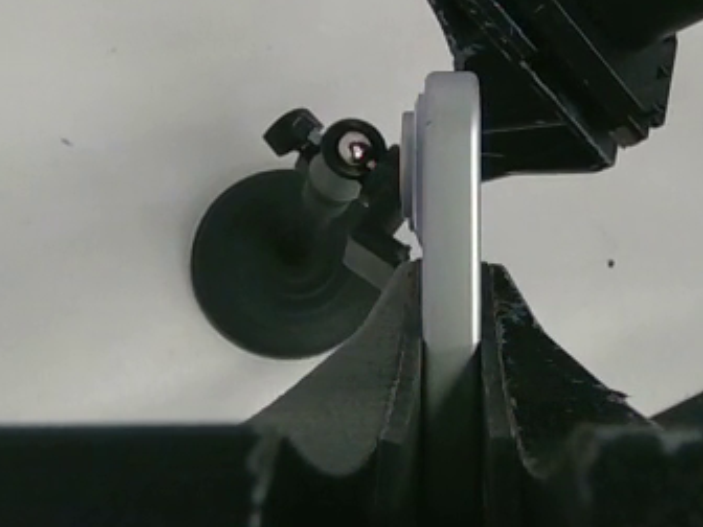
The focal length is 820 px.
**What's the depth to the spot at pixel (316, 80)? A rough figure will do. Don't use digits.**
fifty-three centimetres

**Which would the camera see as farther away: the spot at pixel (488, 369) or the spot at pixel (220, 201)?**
the spot at pixel (220, 201)

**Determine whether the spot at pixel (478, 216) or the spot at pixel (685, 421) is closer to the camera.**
the spot at pixel (478, 216)

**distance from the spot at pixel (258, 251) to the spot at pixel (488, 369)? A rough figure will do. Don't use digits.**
thirty-nine centimetres

